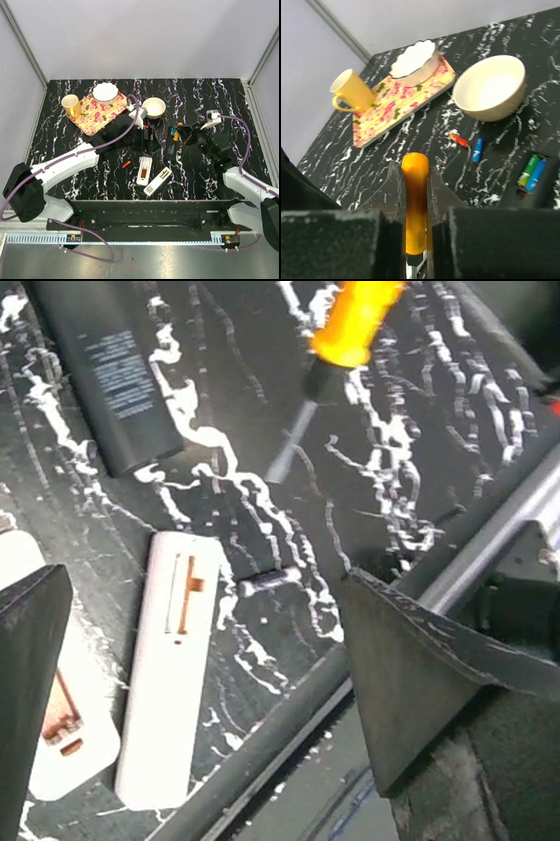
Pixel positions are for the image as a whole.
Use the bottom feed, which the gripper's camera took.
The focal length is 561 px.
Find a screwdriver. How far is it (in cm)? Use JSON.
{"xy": [357, 294], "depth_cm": 16.7}
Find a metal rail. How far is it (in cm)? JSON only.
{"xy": [293, 724], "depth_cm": 38.2}
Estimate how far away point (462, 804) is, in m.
0.078
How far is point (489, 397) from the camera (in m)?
0.495
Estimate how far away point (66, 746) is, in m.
0.277
